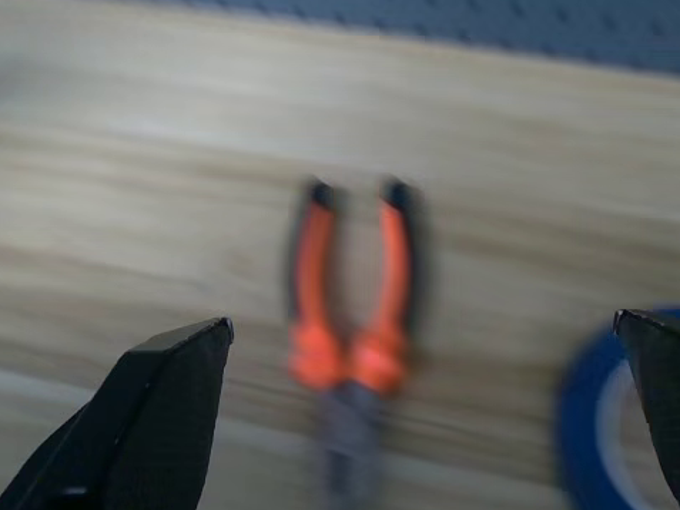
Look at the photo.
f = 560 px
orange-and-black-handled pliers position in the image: (351, 372)
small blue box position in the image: Not in this picture.
